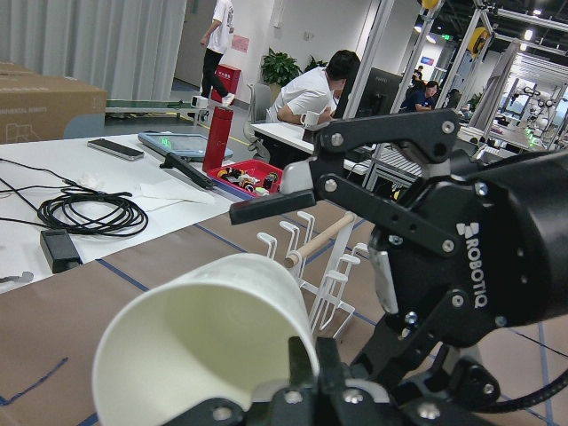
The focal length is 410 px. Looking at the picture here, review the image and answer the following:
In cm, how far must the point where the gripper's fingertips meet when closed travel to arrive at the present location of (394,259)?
5.7

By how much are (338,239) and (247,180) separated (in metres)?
0.706

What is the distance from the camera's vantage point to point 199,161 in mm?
1413

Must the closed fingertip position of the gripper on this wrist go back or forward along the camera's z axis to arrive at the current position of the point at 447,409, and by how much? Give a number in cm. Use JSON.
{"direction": "back", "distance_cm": 5.5}

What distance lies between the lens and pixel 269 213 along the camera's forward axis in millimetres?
173

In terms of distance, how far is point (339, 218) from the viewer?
1138 mm

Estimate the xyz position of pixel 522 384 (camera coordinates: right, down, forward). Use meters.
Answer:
(0.396, 0.285, 0.688)

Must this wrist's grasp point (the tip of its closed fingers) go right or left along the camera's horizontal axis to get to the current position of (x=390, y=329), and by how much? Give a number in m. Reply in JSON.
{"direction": "right", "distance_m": 0.038}

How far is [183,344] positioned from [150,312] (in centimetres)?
2.8

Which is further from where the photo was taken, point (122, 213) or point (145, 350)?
point (122, 213)

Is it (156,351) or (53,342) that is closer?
(156,351)

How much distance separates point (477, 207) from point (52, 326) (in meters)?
0.532

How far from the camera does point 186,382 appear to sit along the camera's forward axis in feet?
0.616

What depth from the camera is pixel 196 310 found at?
201 millimetres

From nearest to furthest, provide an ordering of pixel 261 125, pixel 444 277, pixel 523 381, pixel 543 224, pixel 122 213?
1. pixel 543 224
2. pixel 444 277
3. pixel 523 381
4. pixel 122 213
5. pixel 261 125

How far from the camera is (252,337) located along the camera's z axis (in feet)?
0.686

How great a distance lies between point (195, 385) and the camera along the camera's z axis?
0.190 meters

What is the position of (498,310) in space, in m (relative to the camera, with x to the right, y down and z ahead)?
(0.096, 0.043, 0.187)

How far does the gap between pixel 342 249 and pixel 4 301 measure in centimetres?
49.0

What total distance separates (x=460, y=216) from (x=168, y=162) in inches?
48.45

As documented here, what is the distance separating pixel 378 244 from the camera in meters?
0.183

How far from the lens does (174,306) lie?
188mm

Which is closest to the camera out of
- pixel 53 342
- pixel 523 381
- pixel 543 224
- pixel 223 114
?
pixel 543 224

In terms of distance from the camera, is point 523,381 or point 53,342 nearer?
point 53,342

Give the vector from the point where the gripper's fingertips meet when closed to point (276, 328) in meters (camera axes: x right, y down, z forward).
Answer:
(-0.017, 0.000, 0.047)

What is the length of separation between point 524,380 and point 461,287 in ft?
2.158

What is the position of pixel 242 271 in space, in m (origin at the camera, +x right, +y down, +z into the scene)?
(-0.018, 0.024, 0.172)
